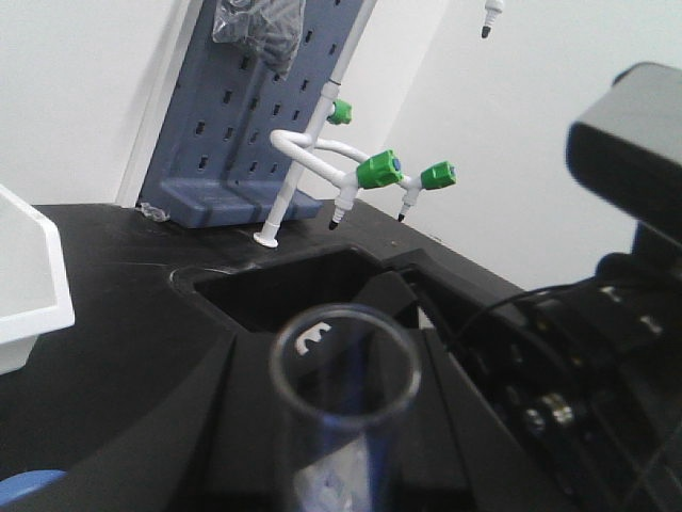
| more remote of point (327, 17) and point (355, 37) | point (327, 17) |
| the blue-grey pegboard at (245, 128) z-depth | 891 mm |
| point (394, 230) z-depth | 1357 mm |
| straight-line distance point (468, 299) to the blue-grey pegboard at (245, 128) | 759 mm |
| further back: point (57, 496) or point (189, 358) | point (189, 358) |
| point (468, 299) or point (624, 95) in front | point (624, 95) |
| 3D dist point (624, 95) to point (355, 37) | 720 mm |
